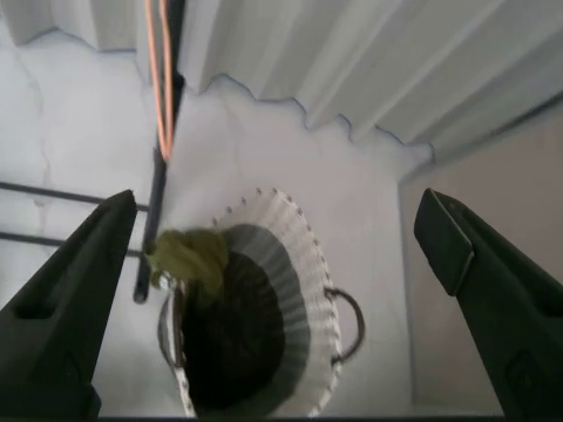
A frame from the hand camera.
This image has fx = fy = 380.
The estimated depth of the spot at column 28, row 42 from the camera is 1148 millimeters.
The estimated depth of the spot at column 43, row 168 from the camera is 1056 millimeters.
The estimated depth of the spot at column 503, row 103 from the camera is 1271 millimeters.
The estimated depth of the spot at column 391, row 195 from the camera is 1479 millimeters.
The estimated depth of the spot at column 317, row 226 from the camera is 1324 millimeters.
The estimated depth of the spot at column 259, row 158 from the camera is 1323 millimeters.
